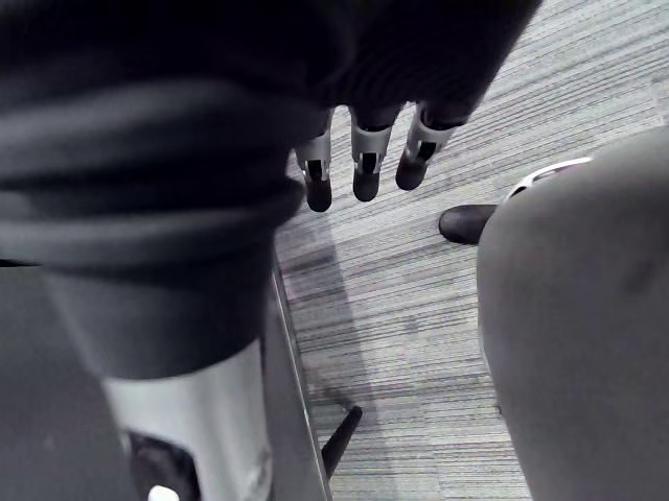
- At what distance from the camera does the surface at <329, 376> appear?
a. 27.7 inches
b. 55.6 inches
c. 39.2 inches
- a
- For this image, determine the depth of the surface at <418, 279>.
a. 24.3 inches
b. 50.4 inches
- a
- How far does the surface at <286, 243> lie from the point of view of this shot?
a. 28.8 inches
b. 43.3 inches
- a
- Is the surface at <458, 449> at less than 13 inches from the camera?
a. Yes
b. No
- b
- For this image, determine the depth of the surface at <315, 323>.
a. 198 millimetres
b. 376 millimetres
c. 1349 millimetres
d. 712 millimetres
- d
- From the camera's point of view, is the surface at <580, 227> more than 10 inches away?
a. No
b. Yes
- a
